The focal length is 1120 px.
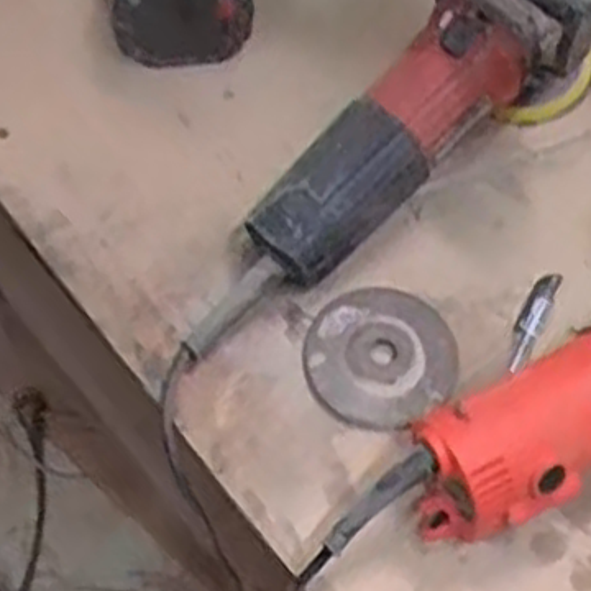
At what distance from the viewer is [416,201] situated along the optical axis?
2.262ft

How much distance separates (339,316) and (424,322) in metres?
0.05

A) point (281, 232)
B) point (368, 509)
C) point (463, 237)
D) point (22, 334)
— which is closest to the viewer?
point (368, 509)

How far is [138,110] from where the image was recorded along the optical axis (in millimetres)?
713

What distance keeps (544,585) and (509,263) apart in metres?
0.20

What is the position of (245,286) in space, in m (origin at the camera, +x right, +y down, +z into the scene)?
(-0.029, -0.005, 0.642)

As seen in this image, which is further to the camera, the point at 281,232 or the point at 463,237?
the point at 463,237

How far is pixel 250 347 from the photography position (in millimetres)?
642

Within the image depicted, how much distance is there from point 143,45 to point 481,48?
22.0 cm

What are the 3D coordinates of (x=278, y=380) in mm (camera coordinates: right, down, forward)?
(-10, 48, 631)

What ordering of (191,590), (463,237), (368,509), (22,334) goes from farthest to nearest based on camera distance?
(22,334), (191,590), (463,237), (368,509)

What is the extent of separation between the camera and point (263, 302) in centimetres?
64.5

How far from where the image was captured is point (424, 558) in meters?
0.59

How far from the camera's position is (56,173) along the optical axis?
67.6 cm

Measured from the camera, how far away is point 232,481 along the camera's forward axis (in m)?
0.61

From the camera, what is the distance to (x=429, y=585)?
0.59 metres

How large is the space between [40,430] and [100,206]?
0.67 metres

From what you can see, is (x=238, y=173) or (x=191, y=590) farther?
(x=191, y=590)

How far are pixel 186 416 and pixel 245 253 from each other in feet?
0.33

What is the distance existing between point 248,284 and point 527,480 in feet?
0.64

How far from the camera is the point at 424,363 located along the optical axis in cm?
63.8

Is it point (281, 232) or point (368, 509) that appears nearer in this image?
point (368, 509)

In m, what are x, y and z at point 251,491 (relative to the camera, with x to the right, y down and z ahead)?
(-0.024, 0.108, 0.615)
